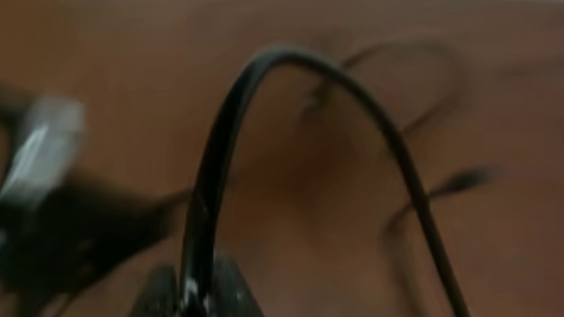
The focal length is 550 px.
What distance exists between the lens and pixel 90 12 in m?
0.84

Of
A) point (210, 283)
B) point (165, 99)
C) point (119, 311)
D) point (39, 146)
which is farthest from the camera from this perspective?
point (165, 99)

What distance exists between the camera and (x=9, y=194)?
292 millimetres

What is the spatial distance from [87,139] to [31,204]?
440mm

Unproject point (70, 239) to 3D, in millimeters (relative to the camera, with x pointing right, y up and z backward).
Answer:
(-126, -49, -317)

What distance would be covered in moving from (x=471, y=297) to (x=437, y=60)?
24.3 cm

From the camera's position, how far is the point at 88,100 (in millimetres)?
752

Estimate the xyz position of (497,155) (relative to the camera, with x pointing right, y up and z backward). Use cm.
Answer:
(19.2, 0.5, -54.7)

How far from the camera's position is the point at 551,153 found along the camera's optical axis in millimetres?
534

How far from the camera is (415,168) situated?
22.22 inches

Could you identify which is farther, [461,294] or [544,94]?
[544,94]

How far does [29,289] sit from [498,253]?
0.38 meters

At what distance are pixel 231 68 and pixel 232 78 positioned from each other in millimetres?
17

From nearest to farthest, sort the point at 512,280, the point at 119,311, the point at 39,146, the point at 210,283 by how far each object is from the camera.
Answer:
the point at 210,283 < the point at 39,146 < the point at 512,280 < the point at 119,311

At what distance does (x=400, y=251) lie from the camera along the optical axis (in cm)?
53.6

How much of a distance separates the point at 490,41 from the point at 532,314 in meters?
0.27

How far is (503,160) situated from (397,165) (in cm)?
9.2

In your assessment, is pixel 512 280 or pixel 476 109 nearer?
pixel 512 280

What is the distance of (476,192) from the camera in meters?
0.54

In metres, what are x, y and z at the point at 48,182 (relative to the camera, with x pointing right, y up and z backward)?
(-0.132, -0.014, -0.297)

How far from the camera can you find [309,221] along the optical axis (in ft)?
1.89

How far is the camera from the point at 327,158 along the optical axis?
0.60m

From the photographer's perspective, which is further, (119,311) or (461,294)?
(119,311)
